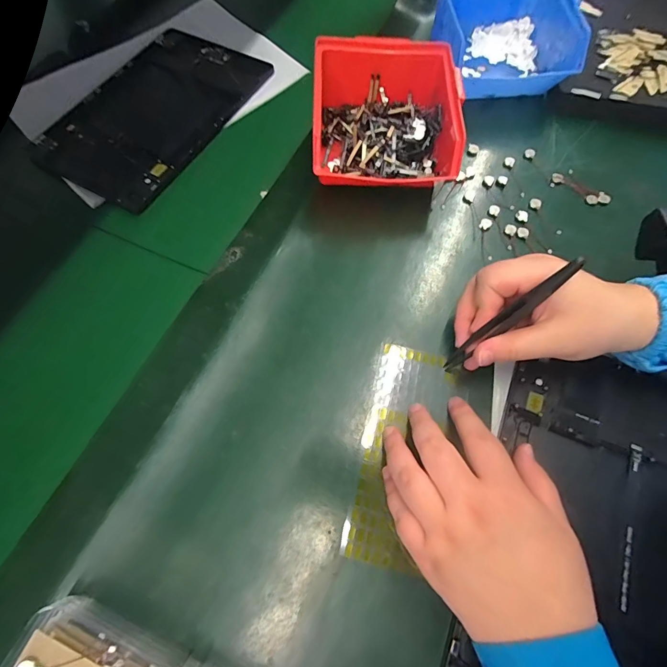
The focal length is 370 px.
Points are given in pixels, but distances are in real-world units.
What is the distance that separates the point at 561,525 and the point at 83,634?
10.54 inches

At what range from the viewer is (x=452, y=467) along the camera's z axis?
0.725 feet

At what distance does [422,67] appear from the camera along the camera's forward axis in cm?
34.0

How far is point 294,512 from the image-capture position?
0.25 m

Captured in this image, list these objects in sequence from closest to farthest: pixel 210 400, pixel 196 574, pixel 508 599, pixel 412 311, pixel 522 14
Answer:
pixel 508 599 < pixel 196 574 < pixel 210 400 < pixel 412 311 < pixel 522 14

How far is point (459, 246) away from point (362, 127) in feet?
0.47

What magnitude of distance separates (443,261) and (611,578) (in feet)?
0.80

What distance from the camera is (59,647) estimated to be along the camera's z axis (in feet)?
0.63

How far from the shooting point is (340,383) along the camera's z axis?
28.4 centimetres

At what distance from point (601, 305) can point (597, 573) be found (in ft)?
0.55

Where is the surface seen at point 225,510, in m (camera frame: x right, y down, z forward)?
(-0.072, 0.117, 0.247)

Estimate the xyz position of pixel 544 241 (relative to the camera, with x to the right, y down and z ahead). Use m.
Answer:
(0.185, -0.080, 0.328)

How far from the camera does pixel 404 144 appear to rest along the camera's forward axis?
0.34m

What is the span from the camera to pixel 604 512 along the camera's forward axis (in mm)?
245

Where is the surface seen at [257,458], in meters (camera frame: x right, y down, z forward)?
(-0.053, 0.087, 0.261)

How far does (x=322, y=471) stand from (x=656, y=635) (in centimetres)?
21.6

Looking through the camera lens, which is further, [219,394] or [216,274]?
[216,274]

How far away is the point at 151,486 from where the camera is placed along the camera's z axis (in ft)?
0.82

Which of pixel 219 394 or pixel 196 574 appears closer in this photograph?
pixel 196 574

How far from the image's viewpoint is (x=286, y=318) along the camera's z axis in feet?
0.99

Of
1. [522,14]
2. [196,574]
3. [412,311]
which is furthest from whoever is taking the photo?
[522,14]

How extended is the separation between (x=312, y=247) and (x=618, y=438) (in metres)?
0.27

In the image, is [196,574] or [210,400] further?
[210,400]
